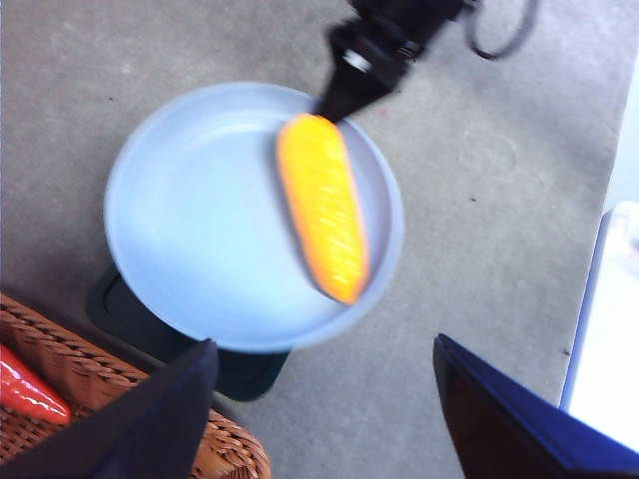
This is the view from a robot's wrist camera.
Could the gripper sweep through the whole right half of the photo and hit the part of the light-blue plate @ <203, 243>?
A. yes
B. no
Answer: B
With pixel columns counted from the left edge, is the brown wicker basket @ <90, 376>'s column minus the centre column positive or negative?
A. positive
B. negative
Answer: B
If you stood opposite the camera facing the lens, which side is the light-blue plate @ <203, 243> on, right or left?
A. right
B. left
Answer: A
